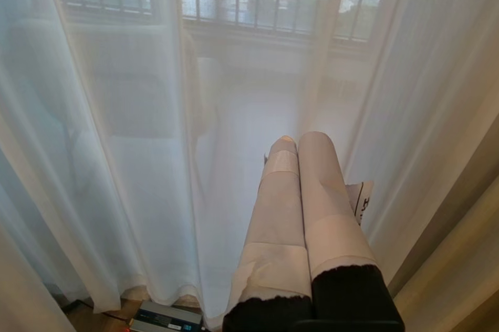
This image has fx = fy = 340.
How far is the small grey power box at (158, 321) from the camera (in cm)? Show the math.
True span ≈ 22.4 cm
Edges: (134, 315), (199, 331)
Apparent span = √((199 - 134)² + (331 - 315)²) = 67 px
Depth = focal length × true span / apparent span = 340 × 22.4 / 67 = 113.7 cm
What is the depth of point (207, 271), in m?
0.957
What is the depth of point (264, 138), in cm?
62.0
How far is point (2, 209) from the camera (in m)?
0.756
